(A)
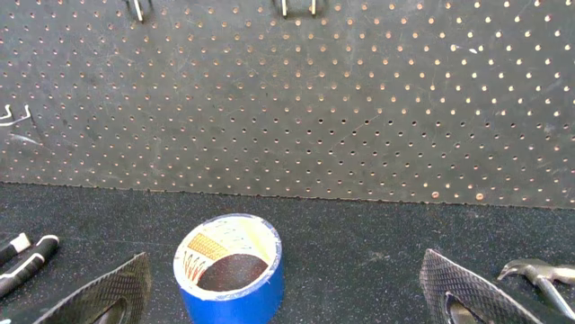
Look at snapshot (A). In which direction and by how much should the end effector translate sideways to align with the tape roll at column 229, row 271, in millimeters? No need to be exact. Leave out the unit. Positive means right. -57
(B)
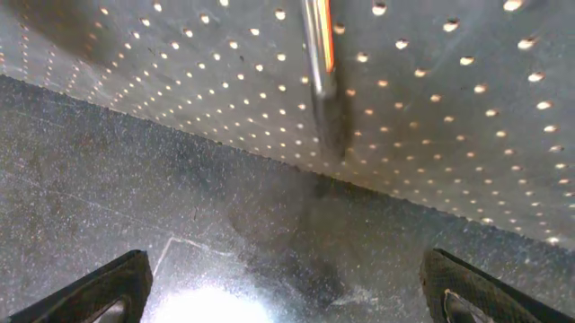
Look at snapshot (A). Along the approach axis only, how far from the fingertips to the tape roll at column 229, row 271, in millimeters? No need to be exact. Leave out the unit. 127
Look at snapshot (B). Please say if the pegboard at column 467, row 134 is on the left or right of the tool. right
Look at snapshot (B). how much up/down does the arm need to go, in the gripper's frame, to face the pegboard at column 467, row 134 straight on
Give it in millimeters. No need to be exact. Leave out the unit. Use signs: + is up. 12
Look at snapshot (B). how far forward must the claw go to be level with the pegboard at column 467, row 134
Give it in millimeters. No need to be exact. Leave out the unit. 77
